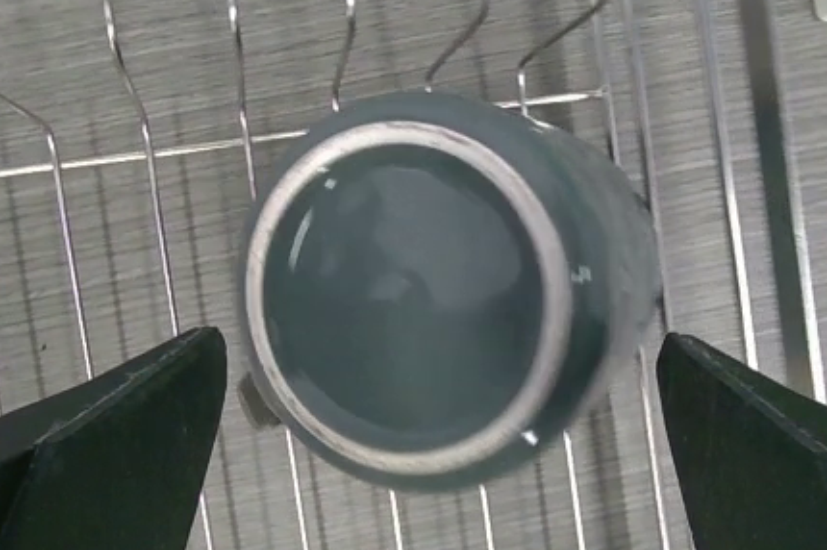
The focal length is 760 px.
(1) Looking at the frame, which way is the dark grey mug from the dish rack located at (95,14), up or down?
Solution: Down.
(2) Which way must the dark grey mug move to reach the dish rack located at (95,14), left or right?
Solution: Left.
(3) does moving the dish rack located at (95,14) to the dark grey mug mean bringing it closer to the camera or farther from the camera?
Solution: Closer.
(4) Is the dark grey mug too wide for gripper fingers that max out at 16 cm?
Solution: No.
